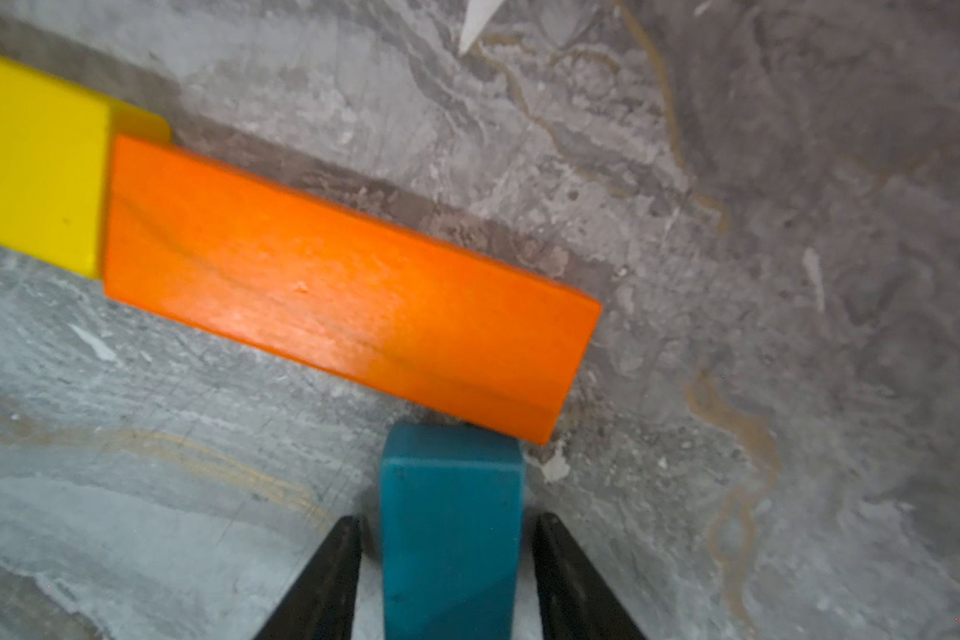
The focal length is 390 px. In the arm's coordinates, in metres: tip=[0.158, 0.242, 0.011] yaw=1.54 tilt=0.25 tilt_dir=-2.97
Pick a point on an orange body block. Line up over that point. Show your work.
Orange body block: pixel (232, 254)
Where the gripper would land: (453, 539)
Offset right in the picture ≈ -0.040 m
Offset up in the picture ≈ 0.065 m
Picture right, in the arm's axes = (cos(yaw), sin(yaw)) = (cos(1.54), sin(1.54)) = (0.031, 1.000)
Picture up, in the arm's axes = (-sin(yaw), cos(yaw)) = (-1.000, 0.031)
Move = offset right × picture right + offset up × picture up = -0.040 × (0.031, 1.000) + 0.065 × (-1.000, 0.031) = (-0.066, -0.038) m
Target = tip + move = (0.158, 0.242) + (-0.066, -0.038) = (0.092, 0.204) m
Length of the move = √((-0.066)² + (-0.038)²) = 0.076 m
Lined up before moving (within 0.02 m)? 0.076 ≥ 0.02, so no
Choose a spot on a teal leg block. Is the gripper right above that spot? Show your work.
Teal leg block: pixel (452, 470)
Where the gripper would land: (453, 539)
Offset right in the picture ≈ 0.000 m
Offset up in the picture ≈ 0.026 m
Picture right, in the arm's axes = (cos(yaw), sin(yaw)) = (cos(1.54), sin(1.54)) = (0.031, 1.000)
Picture up, in the arm's axes = (-sin(yaw), cos(yaw)) = (-1.000, 0.031)
Move = offset right × picture right + offset up × picture up = 0.000 × (0.031, 1.000) + 0.026 × (-1.000, 0.031) = (-0.026, 0.001) m
Target = tip + move = (0.158, 0.242) + (-0.026, 0.001) = (0.132, 0.243) m
Length of the move = √((-0.026)² + 0.001²) = 0.026 m
Lined up (within 0.02 m)? 0.026 ≥ 0.02, so no
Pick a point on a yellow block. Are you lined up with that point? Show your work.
Yellow block: pixel (17, 133)
Where the gripper would land: (453, 539)
Offset right in the picture ≈ -0.074 m
Offset up in the picture ≈ 0.084 m
Picture right, in the arm's axes = (cos(yaw), sin(yaw)) = (cos(1.54), sin(1.54)) = (0.031, 1.000)
Picture up, in the arm's axes = (-sin(yaw), cos(yaw)) = (-1.000, 0.031)
Move = offset right × picture right + offset up × picture up = -0.074 × (0.031, 1.000) + 0.084 × (-1.000, 0.031) = (-0.086, -0.071) m
Target = tip + move = (0.158, 0.242) + (-0.086, -0.071) = (0.072, 0.171) m
Length of the move = √((-0.086)² + (-0.071)²) = 0.112 m
Lined up (within 0.02 m)? 0.112 ≥ 0.02, so no
